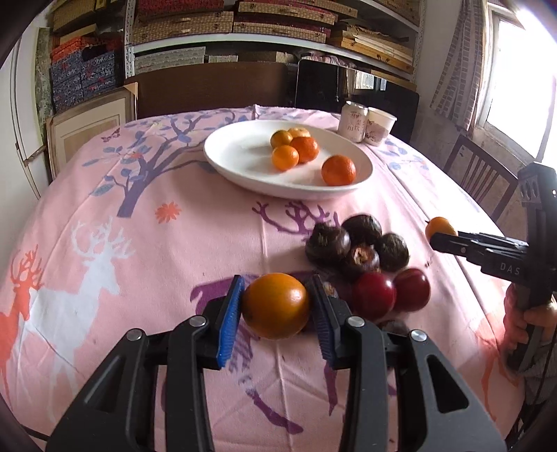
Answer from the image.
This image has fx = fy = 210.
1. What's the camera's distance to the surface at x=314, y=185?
27.7 centimetres
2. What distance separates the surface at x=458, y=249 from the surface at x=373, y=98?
133.2 centimetres
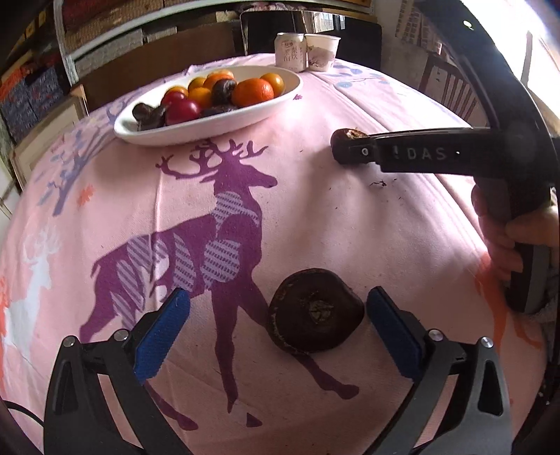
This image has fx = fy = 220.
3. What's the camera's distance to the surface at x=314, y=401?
8.0 centimetres
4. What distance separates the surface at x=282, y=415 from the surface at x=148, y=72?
125.5 centimetres
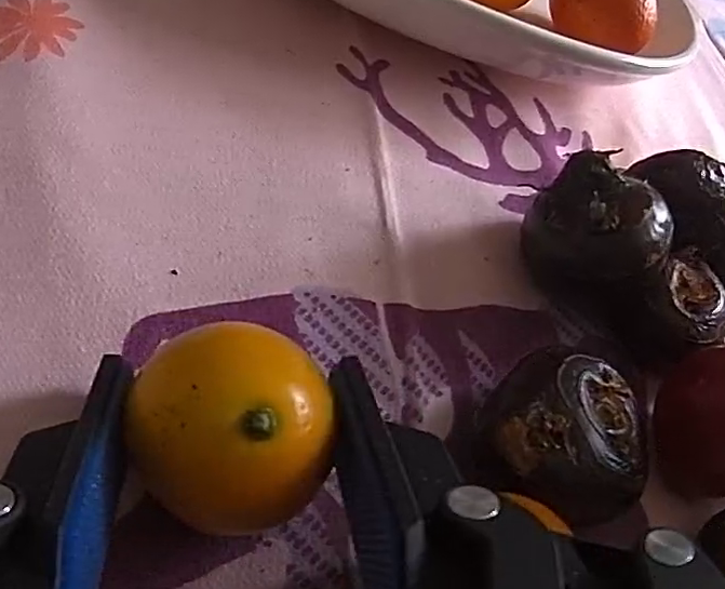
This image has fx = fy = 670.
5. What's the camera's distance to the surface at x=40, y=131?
14.9 centimetres
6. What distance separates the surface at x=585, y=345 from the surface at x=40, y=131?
15.6 centimetres
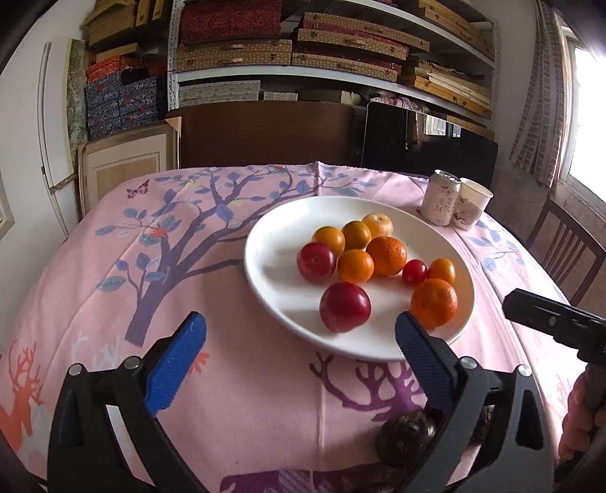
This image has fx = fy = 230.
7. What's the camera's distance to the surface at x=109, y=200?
35.8 centimetres
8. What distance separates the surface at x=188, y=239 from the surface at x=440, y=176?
40.8 centimetres
